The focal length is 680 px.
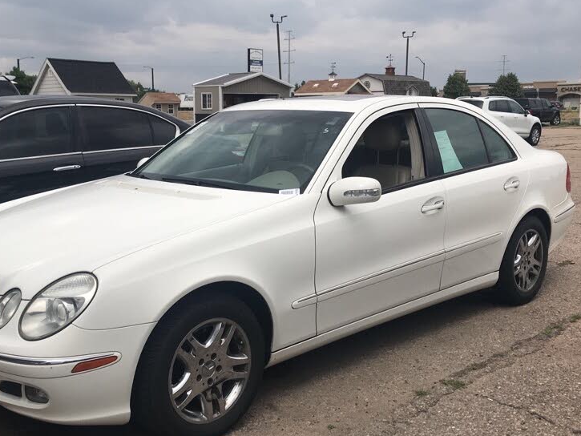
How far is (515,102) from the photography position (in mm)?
25788

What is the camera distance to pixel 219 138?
4.57m

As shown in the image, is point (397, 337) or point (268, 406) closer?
point (268, 406)

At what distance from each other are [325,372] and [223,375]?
1067 mm

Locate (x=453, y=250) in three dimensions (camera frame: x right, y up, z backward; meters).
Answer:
(1.06, -0.21, -4.51)

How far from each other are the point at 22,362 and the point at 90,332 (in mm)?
299

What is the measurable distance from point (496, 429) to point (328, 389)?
93 cm

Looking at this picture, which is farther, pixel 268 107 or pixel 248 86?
pixel 248 86

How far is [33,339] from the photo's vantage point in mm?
2744

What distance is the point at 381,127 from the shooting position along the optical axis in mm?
4362

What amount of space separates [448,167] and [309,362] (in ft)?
5.17

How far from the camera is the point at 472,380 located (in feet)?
13.2

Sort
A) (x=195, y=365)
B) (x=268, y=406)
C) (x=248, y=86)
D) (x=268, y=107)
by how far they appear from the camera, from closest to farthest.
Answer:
(x=195, y=365) < (x=268, y=406) < (x=268, y=107) < (x=248, y=86)

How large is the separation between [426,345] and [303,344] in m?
1.27

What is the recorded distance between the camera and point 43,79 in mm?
48975

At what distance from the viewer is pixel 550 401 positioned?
12.3ft

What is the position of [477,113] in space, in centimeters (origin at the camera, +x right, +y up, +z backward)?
(137, 76, -517)

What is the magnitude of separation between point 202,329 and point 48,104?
12.9 feet

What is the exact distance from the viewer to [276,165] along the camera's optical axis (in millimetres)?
4004

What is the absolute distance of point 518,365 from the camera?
4.26m

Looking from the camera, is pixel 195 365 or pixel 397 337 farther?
pixel 397 337

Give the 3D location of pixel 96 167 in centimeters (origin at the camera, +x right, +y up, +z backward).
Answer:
(-183, 47, -641)

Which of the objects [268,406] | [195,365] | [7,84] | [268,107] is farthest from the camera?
[7,84]
